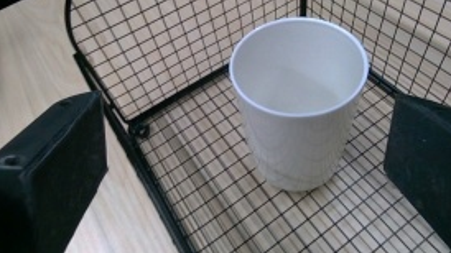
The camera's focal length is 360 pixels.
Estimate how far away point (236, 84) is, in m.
0.190
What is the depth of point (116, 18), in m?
0.432
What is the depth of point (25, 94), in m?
0.374
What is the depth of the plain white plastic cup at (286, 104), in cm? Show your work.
Real size ≈ 11.0 cm
Edge pixels: (264, 176), (314, 18)
Size in pixels = √((314 − 264)² + (176 − 18)²) = 166 px
Distance from the camera = focal length × real size / size in pixels = 360 × 11.0 / 166 = 23.9 cm
